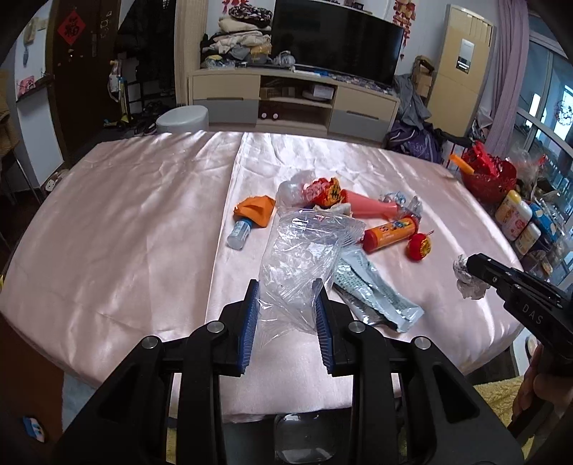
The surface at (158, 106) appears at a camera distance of 1.460 meters.
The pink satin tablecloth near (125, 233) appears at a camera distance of 0.238 meters.
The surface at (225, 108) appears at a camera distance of 1.303 meters.
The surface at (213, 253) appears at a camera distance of 0.237 meters.
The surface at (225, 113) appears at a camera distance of 1.332 meters.
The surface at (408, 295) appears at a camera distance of 0.229 meters.
